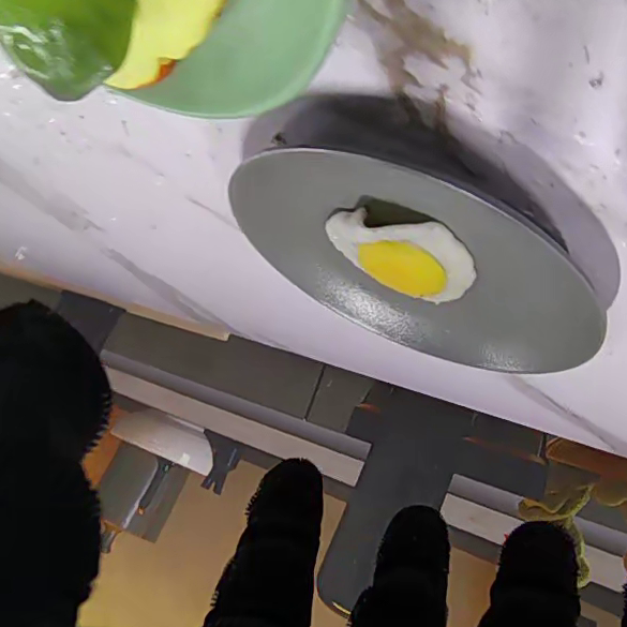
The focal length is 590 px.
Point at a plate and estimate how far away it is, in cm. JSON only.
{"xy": [523, 327], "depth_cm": 27.8}
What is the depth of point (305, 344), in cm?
56.3
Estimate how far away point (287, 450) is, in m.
0.591
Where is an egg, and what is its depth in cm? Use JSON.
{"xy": [414, 257], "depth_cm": 26.6}
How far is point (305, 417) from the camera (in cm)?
59.3
